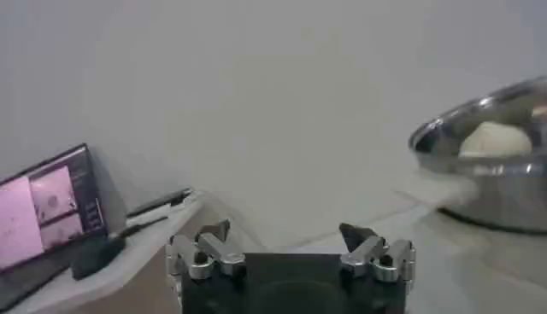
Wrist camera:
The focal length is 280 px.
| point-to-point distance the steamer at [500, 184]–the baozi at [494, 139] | 6.1 in. |
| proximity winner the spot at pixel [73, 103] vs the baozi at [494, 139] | The baozi at [494, 139]. |
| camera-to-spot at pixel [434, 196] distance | 10.6 in. |
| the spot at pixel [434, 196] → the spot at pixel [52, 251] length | 34.9 in. |
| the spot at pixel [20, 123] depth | 30.9 in. |
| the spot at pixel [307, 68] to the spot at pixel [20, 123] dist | 31.6 in. |
